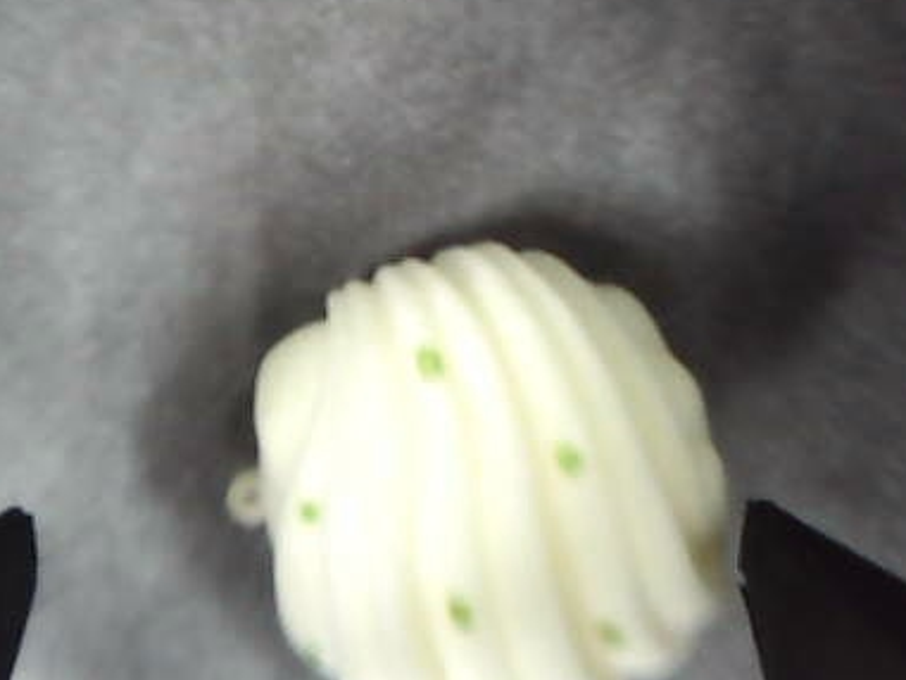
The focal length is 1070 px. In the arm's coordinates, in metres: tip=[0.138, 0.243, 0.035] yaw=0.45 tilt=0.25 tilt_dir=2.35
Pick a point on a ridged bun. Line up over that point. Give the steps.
Ridged bun: at (488, 490)
Spot straight below the gripper: (396, 542)
Offset right in the image ≈ 0.010 m
Offset up in the image ≈ 0.012 m
Image right, in the arm's axes = (cos(yaw), sin(yaw)) = (cos(0.45), sin(0.45)) = (0.900, 0.435)
Image up, in the arm's axes = (-sin(yaw), cos(yaw)) = (-0.435, 0.900)
Move = offset right × image right + offset up × image up = 0.010 × (0.900, 0.435) + 0.012 × (-0.435, 0.900) = (0.004, 0.015) m
Target = tip + move = (0.138, 0.243) + (0.004, 0.015) = (0.142, 0.258) m
Length of the move = √(0.004² + 0.015²) = 0.016 m
Lined up before the move (within 0.02 m)? 0.016 < 0.02, so yes
